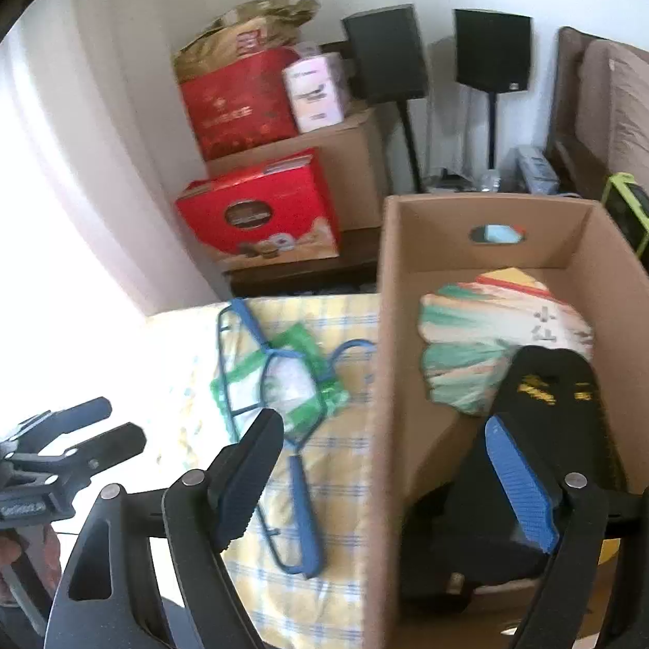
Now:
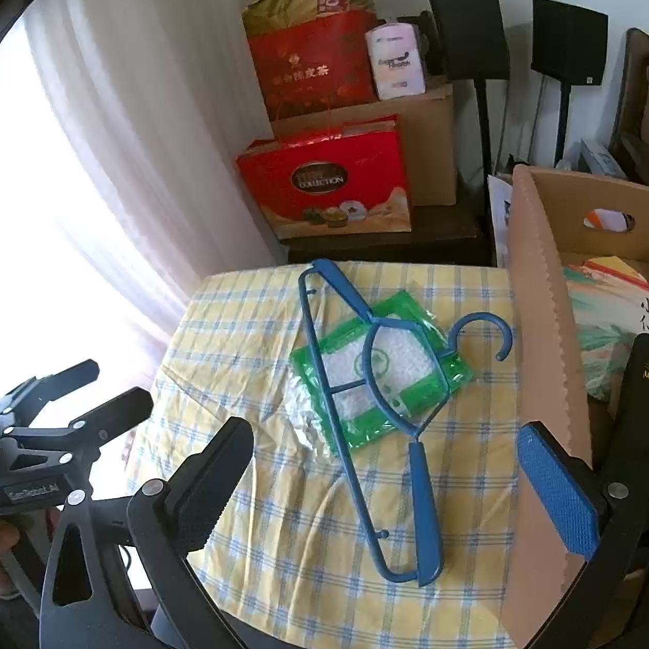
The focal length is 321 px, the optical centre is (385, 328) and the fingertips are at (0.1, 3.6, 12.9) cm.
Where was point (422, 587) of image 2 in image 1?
[310, 579]
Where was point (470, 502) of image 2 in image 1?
[347, 508]
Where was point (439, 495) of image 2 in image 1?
[322, 501]
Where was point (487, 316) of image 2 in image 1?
[361, 343]
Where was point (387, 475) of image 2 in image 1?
[280, 483]
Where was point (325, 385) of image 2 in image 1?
[229, 409]
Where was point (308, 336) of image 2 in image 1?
[220, 368]
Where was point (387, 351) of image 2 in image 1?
[279, 378]
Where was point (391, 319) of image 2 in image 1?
[284, 349]
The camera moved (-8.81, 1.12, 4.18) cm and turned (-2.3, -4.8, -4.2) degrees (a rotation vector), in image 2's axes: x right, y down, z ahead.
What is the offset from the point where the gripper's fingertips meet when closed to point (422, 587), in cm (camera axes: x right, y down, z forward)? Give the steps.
Same point in image 1: (310, 579)
Lens distortion: too large to triangulate
Estimated depth ≈ 17.3 cm
Right of the camera ≈ 2.6 cm
Down from the camera ≈ 18.6 cm
Offset = (right, down, depth) - fingertips = (2.6, 18.6, 17.3) - (0.1, 3.6, 12.9) = (2.5, 15.0, 4.4) cm
Between the fingers? no
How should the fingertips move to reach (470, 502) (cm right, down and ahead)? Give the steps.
Same point in image 1: (347, 508)
Lens distortion: too large to triangulate
Estimated depth ≈ 21.3 cm
Right of the camera ≈ 6.5 cm
Down from the camera ≈ 13.3 cm
Offset = (right, down, depth) - fingertips = (6.5, 13.3, 21.3) - (0.1, 3.6, 12.9) = (6.4, 9.7, 8.4) cm
Between the fingers? no
